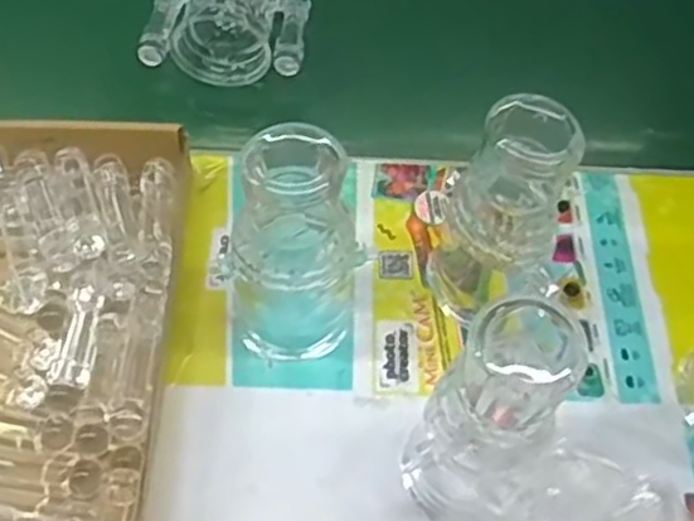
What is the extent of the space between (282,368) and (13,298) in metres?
0.18

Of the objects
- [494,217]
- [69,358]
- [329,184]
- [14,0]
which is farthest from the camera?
[14,0]

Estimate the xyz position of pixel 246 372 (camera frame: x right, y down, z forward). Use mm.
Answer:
(-65, 71, 546)

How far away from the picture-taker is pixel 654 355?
1.841ft

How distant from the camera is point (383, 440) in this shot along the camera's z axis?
525 millimetres

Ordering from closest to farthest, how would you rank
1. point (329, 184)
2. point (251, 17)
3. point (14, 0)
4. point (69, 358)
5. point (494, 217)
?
point (329, 184), point (494, 217), point (69, 358), point (251, 17), point (14, 0)

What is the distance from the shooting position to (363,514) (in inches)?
20.24

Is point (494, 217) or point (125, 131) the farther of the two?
point (125, 131)

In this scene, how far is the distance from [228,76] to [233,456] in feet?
0.99

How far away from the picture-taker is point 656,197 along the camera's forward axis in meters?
0.63

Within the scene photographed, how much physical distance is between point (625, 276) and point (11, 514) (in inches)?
16.51

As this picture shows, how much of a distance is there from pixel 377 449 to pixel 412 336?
0.08m

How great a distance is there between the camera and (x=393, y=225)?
0.60 meters

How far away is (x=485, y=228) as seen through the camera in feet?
1.57

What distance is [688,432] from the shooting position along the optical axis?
1.767 feet

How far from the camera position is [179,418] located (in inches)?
20.79

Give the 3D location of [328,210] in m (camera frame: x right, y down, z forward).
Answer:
(-0.010, -0.029, 0.461)

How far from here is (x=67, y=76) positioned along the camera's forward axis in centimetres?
94.1

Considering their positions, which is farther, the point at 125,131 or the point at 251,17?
the point at 251,17

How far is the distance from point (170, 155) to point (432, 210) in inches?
7.66

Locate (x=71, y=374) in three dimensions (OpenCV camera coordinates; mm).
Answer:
(-170, 68, 523)

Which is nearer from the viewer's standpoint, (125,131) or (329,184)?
(329,184)

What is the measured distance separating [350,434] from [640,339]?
0.21m
